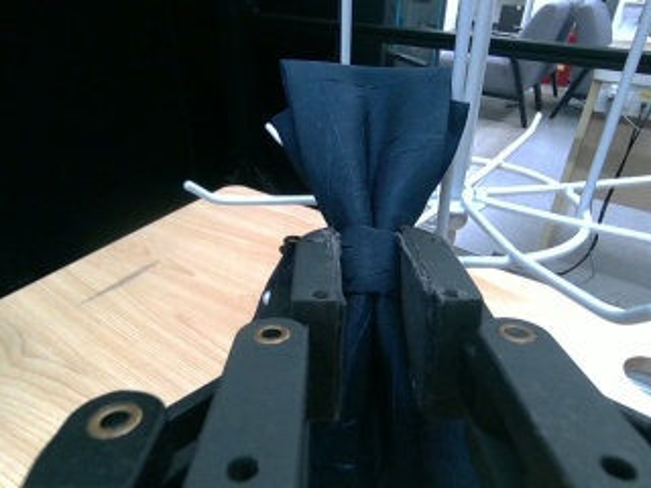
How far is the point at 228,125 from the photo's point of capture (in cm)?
149.2

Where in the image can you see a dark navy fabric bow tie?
(369, 153)

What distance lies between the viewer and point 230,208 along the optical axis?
593mm

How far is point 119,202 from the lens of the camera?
126.7cm

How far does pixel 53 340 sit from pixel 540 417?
430mm

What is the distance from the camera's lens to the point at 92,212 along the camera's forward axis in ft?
3.97

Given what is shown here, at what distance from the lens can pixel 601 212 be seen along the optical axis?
129.2 cm

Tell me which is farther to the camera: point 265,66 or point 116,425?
point 265,66

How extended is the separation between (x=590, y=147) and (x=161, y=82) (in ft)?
4.12

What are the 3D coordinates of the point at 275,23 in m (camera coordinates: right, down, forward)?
(-0.142, -0.634, 1.268)

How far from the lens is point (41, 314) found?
16.35 inches

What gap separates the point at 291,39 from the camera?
1.30 meters

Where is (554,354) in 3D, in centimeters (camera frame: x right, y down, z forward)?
(3.4, 1.6, 6.4)

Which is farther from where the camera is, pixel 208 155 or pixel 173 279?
pixel 208 155

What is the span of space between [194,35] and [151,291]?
109.0cm

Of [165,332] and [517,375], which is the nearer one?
[517,375]

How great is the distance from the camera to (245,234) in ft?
1.76

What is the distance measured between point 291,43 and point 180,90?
0.36 m
